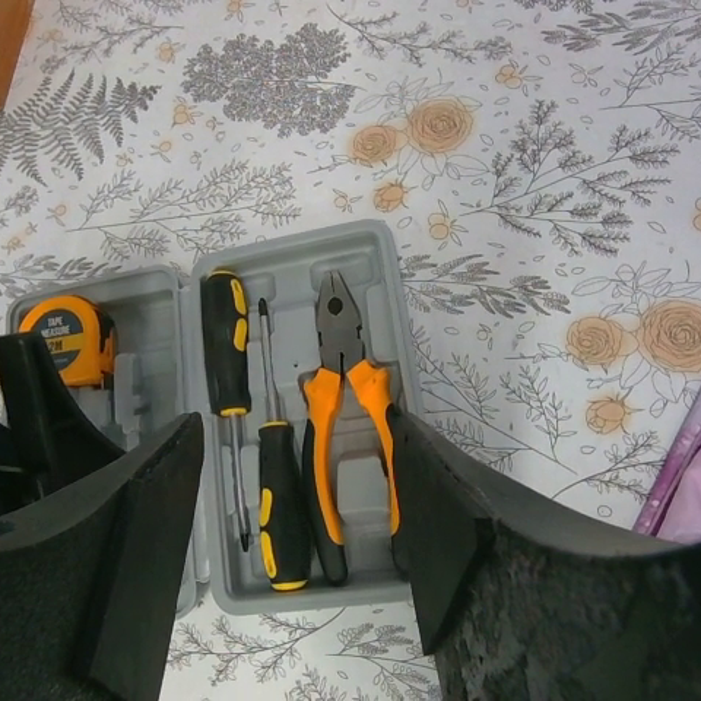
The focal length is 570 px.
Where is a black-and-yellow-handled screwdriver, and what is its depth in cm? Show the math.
Pixel: (221, 291)
Edge pixels: (213, 411), (250, 410)
Size in the image = √((250 - 213)² + (411 - 410)²) = 37 px
Physical size ≈ 2.0 cm
Distance = focal length · physical size / size in the image = 570 · 2.0 / 37 = 30.8 cm
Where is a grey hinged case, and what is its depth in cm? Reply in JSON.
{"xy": [152, 305], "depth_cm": 36.2}
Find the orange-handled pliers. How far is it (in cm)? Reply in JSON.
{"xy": [343, 361], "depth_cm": 30.8}
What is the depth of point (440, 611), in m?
0.10
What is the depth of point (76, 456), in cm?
22.4
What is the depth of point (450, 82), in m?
0.36
